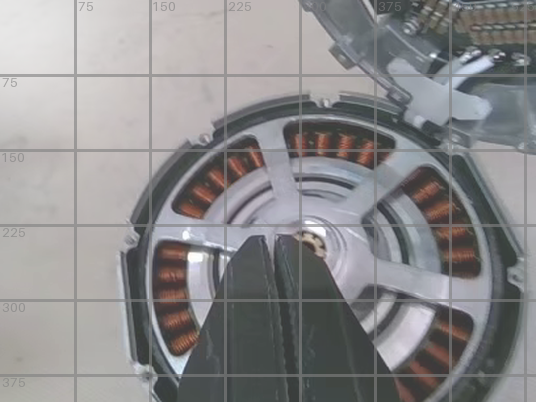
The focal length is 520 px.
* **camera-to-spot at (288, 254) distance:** 9.2 cm
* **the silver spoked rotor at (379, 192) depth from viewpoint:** 12.5 cm
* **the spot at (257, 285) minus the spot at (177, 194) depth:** -4.9 cm
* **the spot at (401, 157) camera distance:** 12.7 cm
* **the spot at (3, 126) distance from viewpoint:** 18.9 cm
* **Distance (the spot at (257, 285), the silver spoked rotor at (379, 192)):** 5.5 cm
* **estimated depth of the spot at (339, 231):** 12.2 cm
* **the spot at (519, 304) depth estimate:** 11.2 cm
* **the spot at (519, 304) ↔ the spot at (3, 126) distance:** 17.9 cm
